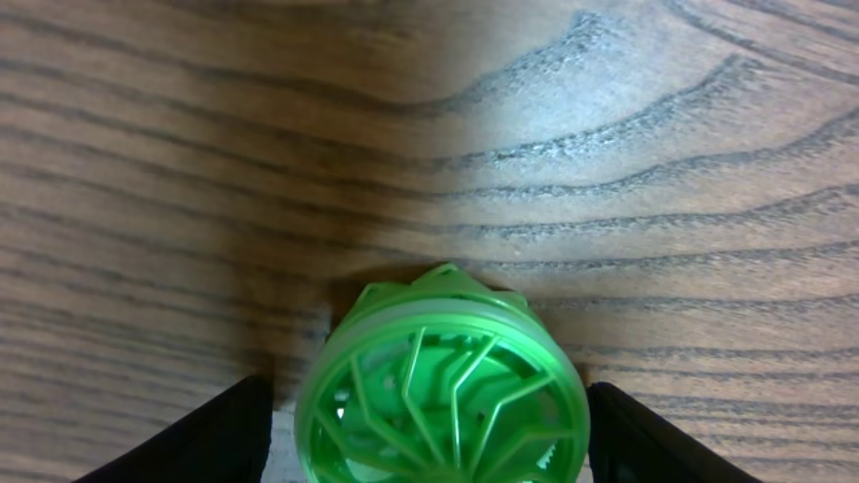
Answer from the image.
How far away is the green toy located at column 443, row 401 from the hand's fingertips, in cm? 2.2 centimetres
